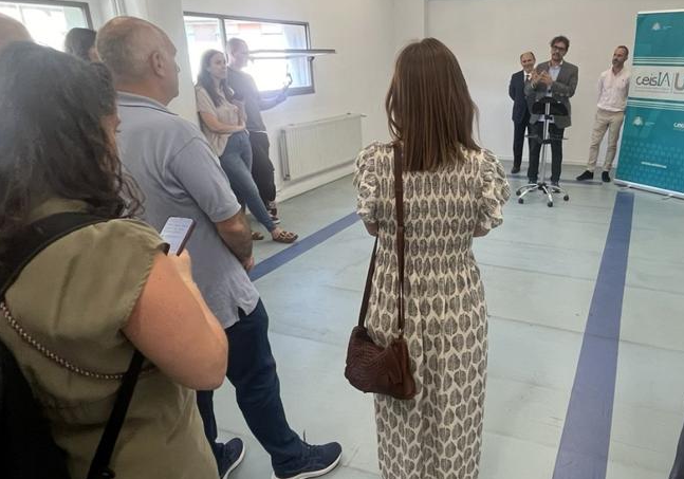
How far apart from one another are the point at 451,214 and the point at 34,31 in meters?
3.37

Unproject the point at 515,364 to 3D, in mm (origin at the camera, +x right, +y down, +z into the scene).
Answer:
(929, 646, 2381)

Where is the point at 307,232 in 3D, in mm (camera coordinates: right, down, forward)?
(-238, -92, 4514)

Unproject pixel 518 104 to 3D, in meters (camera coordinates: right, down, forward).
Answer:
(2.18, -1.65, 5.29)

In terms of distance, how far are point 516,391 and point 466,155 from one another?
4.85 feet

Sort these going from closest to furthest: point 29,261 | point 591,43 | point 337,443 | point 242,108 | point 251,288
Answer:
point 29,261
point 251,288
point 337,443
point 242,108
point 591,43

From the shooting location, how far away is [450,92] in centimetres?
114

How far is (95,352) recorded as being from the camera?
0.80 m

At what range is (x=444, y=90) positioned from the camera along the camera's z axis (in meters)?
1.13

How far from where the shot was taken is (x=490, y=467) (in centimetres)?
184

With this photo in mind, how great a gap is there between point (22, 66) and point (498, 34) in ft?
22.0

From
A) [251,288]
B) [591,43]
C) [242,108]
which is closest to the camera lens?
[251,288]

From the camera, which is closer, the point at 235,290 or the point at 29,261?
the point at 29,261

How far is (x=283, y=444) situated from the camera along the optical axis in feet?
6.20

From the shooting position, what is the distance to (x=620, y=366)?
2.24 metres

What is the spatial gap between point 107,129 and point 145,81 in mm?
598

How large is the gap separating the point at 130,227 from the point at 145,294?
0.10 meters

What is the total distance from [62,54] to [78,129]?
0.44 ft

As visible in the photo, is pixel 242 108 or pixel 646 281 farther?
pixel 242 108

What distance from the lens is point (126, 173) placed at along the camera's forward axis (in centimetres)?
118

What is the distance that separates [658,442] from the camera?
1790mm

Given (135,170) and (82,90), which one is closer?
(82,90)

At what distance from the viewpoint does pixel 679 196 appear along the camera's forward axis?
179 inches
